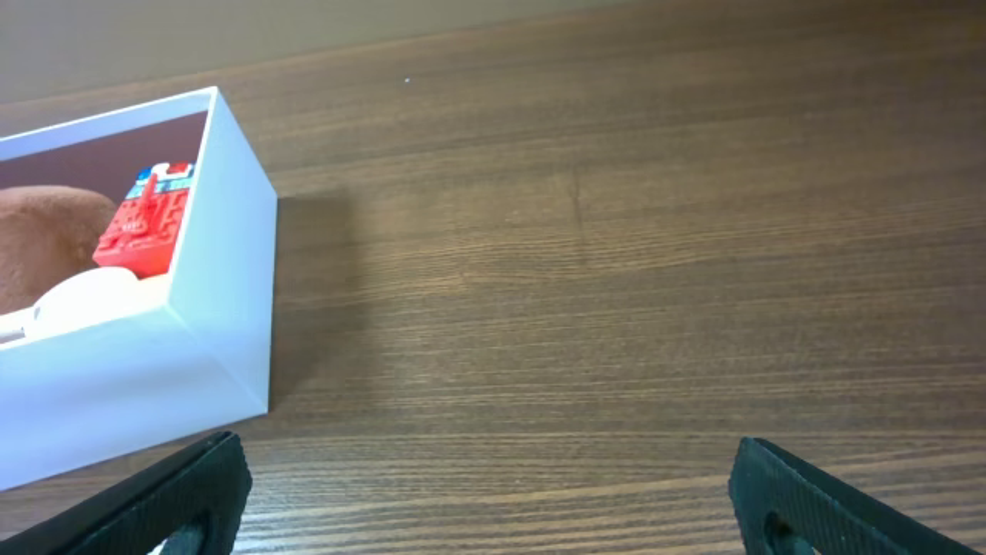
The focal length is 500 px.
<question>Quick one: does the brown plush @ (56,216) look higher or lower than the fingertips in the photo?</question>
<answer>higher</answer>
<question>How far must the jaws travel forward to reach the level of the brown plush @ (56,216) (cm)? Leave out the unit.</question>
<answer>18.2</answer>
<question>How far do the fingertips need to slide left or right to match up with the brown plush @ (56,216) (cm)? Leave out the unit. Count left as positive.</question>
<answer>23.4</answer>
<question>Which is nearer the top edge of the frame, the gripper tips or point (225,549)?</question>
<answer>the gripper tips</answer>
